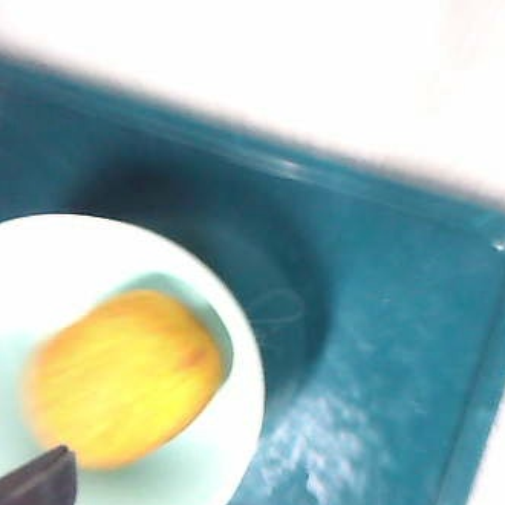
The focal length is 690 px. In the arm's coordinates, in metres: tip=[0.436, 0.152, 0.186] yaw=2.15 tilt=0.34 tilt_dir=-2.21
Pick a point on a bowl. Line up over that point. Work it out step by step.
Bowl: pixel (29, 273)
Where the gripper would land: (374, 353)
Error right in the picture ≈ -0.121 m
Error up in the picture ≈ 0.030 m
Picture right, in the arm's axes = (cos(yaw), sin(yaw)) = (cos(2.15), sin(2.15)) = (-0.547, 0.837)
Picture up, in the arm's axes = (-sin(yaw), cos(yaw)) = (-0.837, -0.547)
Move = error right × picture right + error up × picture up = -0.121 × (-0.547, 0.837) + 0.030 × (-0.837, -0.547) = (0.041, -0.118) m
New position = tip + move = (0.436, 0.152) + (0.041, -0.118) = (0.477, 0.034) m
Distance to move = √(0.041² + (-0.118)²) = 0.125 m
Already lined up (within 0.02 m)? 0.125 ≥ 0.02, so no
